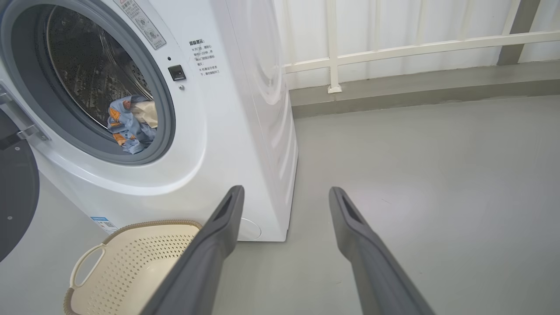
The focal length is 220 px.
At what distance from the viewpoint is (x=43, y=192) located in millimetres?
987

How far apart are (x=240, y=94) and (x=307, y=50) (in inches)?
32.27

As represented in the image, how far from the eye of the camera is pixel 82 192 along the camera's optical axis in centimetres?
51.7

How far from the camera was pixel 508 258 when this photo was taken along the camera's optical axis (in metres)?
0.394

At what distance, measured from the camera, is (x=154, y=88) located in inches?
13.12

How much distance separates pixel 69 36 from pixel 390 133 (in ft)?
3.220

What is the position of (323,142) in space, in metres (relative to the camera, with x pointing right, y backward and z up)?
(0.178, -0.872, 0.056)

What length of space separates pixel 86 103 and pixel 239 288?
56.6cm

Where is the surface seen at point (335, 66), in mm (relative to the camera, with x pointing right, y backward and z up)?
(258, -984, 415)

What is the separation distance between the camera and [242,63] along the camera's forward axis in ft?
1.062

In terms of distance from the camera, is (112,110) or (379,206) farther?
(379,206)

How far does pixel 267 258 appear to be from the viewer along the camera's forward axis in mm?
515

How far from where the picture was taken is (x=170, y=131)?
38.9cm

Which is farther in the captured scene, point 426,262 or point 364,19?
point 364,19

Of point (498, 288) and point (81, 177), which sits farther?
point (81, 177)

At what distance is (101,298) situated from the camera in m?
0.459

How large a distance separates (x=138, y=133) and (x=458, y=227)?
2.446 feet
